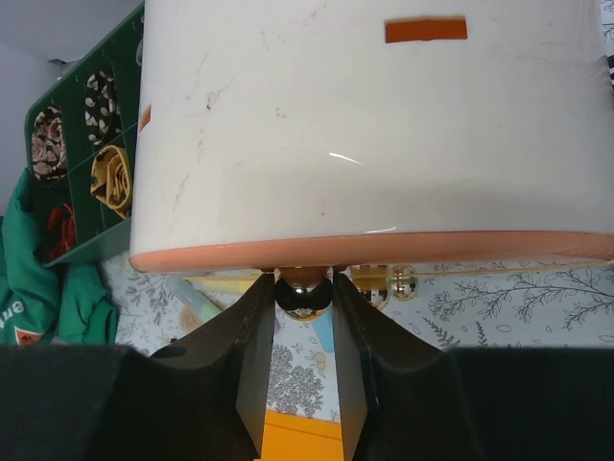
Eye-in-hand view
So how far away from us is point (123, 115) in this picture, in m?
0.448 metres.
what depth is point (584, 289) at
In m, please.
0.274 metres.
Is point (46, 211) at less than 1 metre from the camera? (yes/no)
Yes.
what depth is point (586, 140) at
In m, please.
0.103 metres.
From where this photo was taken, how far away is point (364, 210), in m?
0.099 metres.
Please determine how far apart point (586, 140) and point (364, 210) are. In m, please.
0.065 metres.
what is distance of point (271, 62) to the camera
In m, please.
0.109 metres.
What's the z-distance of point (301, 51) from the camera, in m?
0.106 metres.
